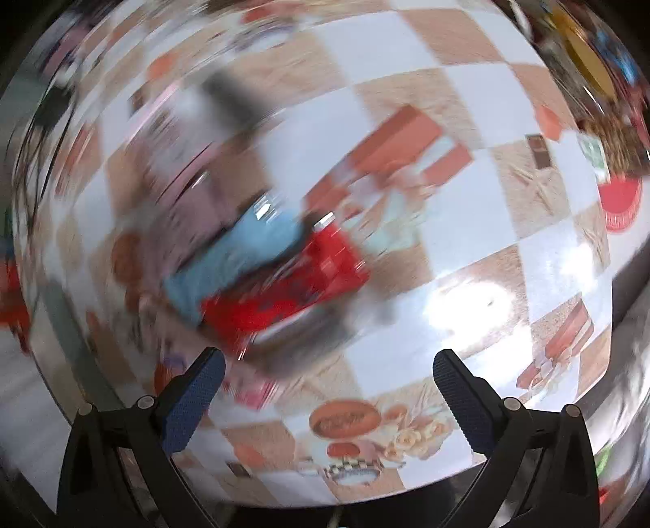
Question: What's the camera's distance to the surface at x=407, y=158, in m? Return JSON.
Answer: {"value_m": 0.110}

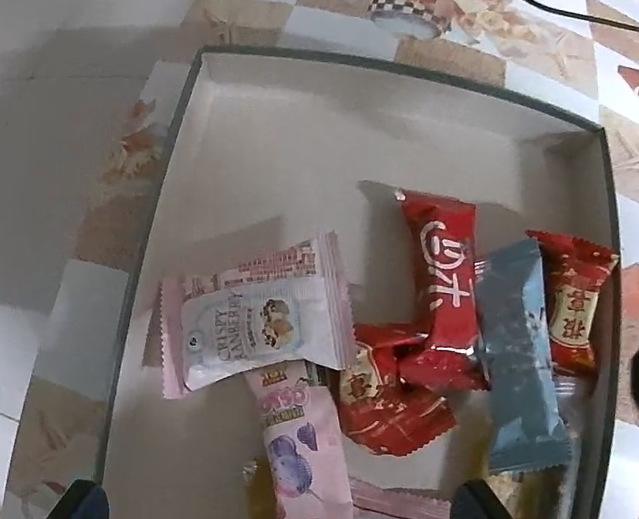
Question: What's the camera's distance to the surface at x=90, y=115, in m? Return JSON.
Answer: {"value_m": 0.878}

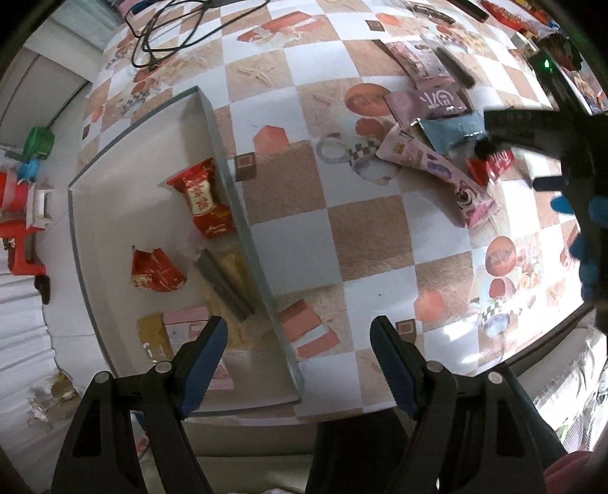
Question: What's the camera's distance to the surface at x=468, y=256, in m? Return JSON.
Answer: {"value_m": 0.164}

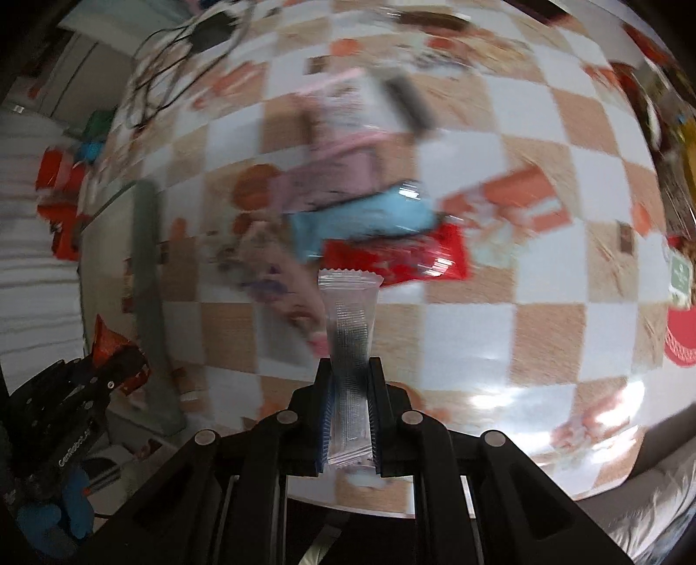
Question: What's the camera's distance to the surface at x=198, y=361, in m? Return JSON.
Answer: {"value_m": 0.223}

